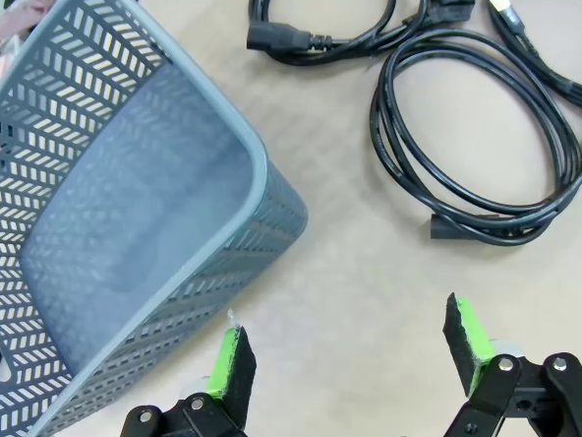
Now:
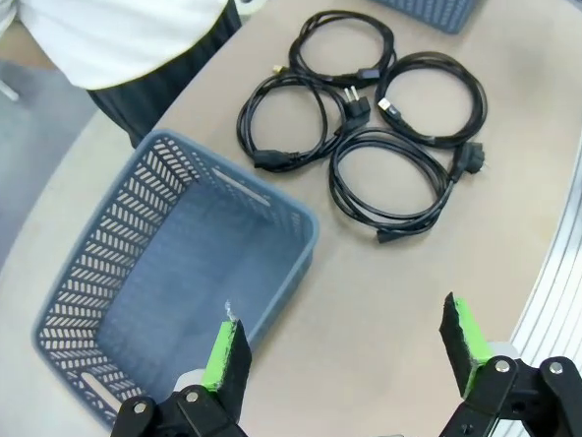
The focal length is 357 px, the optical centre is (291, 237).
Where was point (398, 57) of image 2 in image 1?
out of view
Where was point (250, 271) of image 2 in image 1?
[202, 219]
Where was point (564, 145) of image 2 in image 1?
out of view
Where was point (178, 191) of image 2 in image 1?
[139, 75]
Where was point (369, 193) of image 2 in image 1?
[439, 140]
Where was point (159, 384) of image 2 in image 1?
[69, 336]
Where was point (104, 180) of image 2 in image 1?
hidden
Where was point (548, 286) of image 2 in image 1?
out of view
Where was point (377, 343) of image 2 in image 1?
[366, 402]
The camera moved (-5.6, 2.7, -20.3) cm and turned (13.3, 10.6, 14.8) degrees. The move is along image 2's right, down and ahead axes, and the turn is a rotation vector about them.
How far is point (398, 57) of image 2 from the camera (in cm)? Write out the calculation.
In image 1: out of view, so can't triangulate
Depth by eye ≈ 50.3 cm
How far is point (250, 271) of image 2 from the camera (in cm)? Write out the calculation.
In image 1: (202, 219)
Lens distortion: small
Without the rotation = (202, 219) rotated by (-13.3, -10.6, -14.8) degrees = (134, 338)
Shift in x = 134 - 250 = -116 px
Pixels from centre = 134 - 291 = -157 px
Depth = (focal length × move right - pixels from centre × move ahead) / shift = (357 × (-5.6) - (-157) × (-20.3)) / (-116) = (-1999.2 - 3187.1) / (-116) = -5186.3 / (-116) = 44.7 cm
